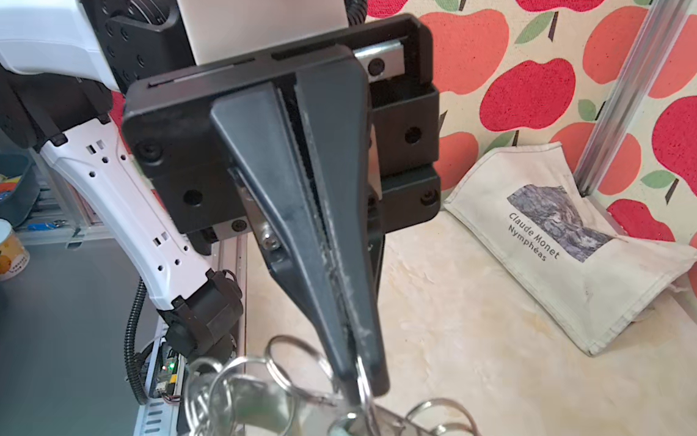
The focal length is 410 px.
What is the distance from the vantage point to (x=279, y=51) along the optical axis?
0.136 m

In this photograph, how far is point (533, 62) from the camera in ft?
2.395

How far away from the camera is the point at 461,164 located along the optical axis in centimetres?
84.2

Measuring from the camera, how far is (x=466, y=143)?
32.01 inches

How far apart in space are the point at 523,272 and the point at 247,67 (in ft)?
2.157

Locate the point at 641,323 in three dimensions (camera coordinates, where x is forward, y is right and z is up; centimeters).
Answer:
(63.9, 46.4, -15.6)

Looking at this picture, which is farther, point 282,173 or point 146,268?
point 146,268

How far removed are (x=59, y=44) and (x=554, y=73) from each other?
746mm

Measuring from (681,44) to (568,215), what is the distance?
319mm

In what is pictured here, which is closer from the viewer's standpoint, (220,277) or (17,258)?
(220,277)

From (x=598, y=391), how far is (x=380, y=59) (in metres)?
0.599

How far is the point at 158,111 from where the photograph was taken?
0.384ft

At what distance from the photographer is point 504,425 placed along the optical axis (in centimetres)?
51.8

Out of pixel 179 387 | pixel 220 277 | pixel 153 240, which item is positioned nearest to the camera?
pixel 153 240

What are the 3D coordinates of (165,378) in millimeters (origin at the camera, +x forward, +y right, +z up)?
(550, -247, -203)

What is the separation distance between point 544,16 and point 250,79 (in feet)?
2.345

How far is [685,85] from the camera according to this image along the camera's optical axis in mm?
690

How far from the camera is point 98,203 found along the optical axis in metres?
0.414

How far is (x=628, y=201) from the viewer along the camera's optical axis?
810 millimetres

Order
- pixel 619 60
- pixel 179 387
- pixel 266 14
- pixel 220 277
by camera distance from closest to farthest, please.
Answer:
pixel 266 14
pixel 220 277
pixel 179 387
pixel 619 60

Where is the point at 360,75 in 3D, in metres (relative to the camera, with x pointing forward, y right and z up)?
(0.121, 0.004, 0.038)

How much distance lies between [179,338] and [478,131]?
0.624 meters
